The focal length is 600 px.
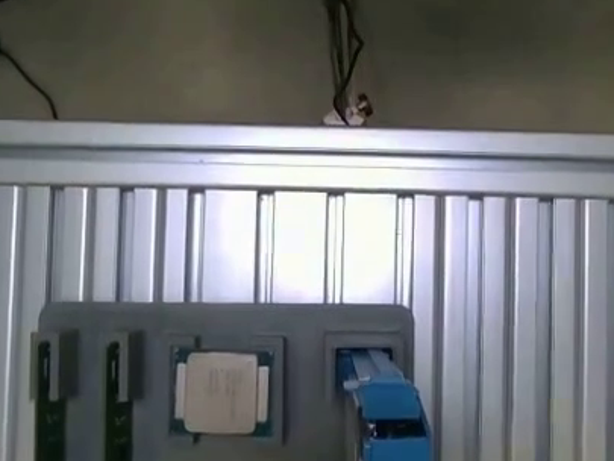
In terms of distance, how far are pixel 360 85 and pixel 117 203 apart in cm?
92.4

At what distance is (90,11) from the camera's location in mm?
1259

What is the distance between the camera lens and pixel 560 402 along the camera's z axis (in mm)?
319

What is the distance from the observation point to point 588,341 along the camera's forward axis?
1.055 ft

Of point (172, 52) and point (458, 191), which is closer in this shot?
point (458, 191)

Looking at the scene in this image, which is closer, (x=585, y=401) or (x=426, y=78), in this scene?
(x=585, y=401)

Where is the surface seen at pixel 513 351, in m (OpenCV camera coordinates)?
(0.116, 0.068, 0.324)

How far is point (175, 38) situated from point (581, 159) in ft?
3.48

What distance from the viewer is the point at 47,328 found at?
1.099 feet

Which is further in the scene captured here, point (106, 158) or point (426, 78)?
point (426, 78)

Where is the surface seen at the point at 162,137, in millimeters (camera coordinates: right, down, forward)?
(-81, -53, 348)

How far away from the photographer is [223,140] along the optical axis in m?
0.35

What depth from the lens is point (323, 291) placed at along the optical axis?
33.4 centimetres

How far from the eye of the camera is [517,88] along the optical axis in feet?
3.88

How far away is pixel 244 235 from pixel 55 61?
1.08 m

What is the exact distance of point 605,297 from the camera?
1.062 feet

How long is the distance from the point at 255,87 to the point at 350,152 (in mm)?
923
